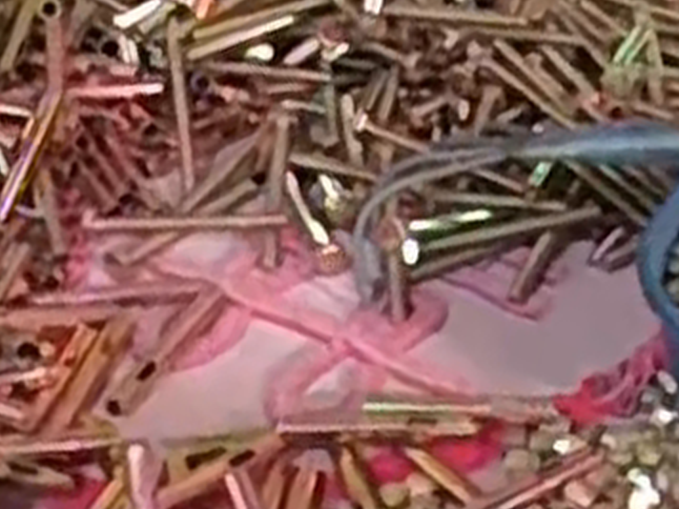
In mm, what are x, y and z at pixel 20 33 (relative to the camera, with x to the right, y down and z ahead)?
(-170, -118, 790)

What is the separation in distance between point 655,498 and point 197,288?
9.98 inches

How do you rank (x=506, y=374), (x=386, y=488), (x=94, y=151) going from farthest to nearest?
(x=94, y=151), (x=506, y=374), (x=386, y=488)

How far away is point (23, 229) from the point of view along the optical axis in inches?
28.39

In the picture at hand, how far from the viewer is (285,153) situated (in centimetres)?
77.2

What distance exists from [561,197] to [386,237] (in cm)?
9.4

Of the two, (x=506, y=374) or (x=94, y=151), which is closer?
(x=506, y=374)

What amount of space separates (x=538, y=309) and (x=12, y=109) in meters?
0.295

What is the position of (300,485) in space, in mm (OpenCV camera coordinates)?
(-16, 98, 614)

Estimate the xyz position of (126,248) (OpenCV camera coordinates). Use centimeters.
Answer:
(-10.6, -0.3, 73.5)

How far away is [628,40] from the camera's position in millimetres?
797

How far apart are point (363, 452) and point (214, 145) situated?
0.280 m

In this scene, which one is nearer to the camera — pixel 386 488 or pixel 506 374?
pixel 386 488

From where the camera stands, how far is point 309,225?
2.449 feet

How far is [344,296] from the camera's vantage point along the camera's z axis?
0.706 m

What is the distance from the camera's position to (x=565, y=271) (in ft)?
2.374

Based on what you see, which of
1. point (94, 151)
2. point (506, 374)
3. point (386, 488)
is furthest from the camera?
point (94, 151)

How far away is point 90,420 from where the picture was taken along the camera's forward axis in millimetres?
624

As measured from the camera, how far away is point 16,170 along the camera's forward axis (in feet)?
2.457

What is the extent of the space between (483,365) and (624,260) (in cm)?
11.1

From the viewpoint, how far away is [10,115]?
76.6cm

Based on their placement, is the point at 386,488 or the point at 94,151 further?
the point at 94,151

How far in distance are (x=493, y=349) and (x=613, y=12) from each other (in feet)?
0.879
